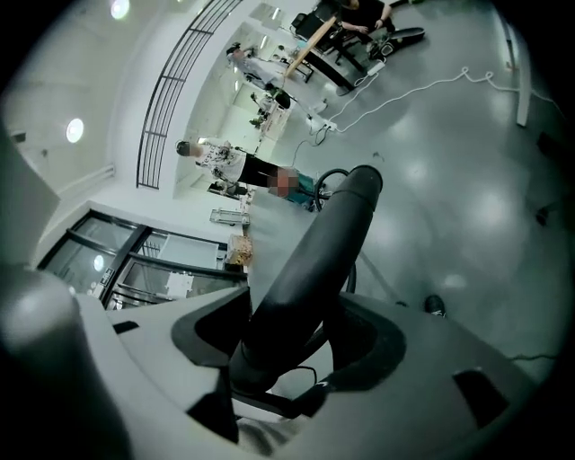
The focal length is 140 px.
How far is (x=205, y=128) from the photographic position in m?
4.443

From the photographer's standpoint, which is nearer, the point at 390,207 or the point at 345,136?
the point at 390,207

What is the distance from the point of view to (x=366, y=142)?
39.14 inches

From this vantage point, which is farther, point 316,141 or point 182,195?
point 182,195

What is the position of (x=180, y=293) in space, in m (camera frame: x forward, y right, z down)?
(1.901, -1.811, 1.202)

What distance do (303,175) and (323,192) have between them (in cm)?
28.2

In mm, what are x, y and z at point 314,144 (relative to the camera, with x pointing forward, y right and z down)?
(1741, 438, -1136)

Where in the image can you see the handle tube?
(314,261)

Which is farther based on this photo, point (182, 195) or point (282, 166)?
point (182, 195)

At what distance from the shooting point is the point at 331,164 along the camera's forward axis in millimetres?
1353

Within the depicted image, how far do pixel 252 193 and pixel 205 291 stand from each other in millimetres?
3489

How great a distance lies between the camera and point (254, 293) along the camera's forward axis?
242.3 centimetres

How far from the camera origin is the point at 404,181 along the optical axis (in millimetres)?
682

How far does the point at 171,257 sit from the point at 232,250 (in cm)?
137.4

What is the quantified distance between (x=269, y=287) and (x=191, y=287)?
1.492 meters

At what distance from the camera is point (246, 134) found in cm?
731.7

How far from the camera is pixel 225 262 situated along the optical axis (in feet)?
9.656

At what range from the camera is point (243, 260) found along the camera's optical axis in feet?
9.827
